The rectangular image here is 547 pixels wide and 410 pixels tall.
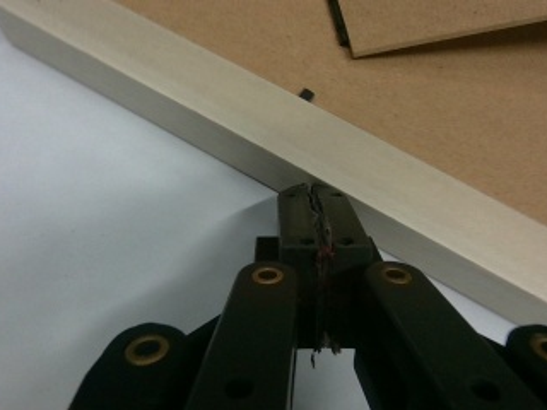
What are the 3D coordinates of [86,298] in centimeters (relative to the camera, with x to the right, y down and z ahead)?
(-5.1, 2.5, 10.0)

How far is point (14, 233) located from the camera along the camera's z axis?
0.346 ft

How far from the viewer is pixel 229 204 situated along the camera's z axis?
10.8cm

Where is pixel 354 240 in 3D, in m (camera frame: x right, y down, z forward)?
(0.017, 0.007, 0.079)

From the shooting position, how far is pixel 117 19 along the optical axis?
0.390 ft

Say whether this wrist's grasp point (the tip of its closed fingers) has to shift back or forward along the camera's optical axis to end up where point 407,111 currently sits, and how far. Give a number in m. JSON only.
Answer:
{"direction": "forward", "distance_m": 0.044}

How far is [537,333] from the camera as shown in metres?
0.06

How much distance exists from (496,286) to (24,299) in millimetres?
126

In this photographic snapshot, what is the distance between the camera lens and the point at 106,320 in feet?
0.32

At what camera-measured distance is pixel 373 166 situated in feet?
0.35

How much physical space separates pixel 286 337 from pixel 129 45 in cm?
10.6

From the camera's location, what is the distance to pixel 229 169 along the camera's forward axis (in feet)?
0.37

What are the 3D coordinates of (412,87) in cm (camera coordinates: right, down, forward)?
(6.1, -5.2, 16.3)

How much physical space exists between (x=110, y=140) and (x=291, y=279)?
0.277ft

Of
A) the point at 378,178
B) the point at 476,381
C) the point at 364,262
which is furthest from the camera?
the point at 378,178

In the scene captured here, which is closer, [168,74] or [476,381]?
[476,381]

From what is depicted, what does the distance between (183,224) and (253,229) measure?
25 millimetres

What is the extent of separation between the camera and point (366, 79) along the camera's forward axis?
0.528 feet

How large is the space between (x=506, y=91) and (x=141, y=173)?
0.16 metres

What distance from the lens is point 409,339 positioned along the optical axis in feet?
0.18

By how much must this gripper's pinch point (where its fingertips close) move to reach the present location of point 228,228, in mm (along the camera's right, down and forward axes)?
(-24, 5, 2)

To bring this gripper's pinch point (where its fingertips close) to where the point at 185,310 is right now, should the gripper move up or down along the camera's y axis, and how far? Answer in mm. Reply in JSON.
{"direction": "down", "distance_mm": 27}

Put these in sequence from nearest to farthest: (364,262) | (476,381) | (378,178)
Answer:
1. (476,381)
2. (364,262)
3. (378,178)

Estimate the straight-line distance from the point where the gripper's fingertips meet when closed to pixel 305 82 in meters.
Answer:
0.07

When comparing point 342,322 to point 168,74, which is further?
point 168,74

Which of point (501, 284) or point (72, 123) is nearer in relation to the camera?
point (501, 284)

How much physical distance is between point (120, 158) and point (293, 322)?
0.09 meters
